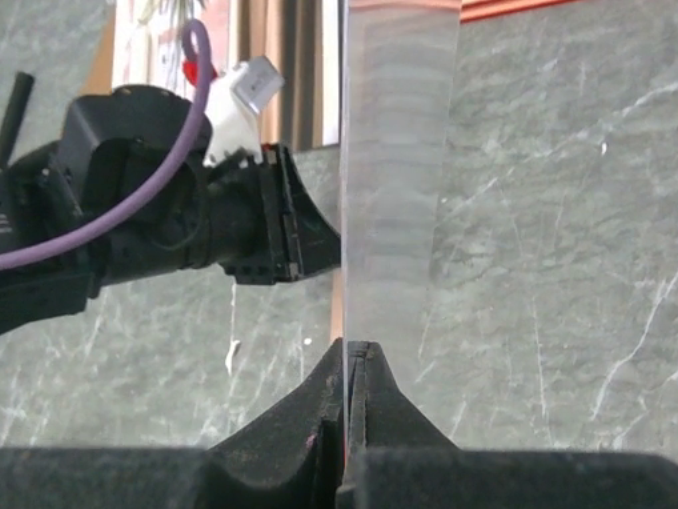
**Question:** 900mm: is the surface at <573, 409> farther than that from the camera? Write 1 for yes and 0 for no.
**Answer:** 0

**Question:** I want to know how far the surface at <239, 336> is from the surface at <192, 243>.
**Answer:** 206mm

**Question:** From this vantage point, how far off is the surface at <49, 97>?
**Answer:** 757mm

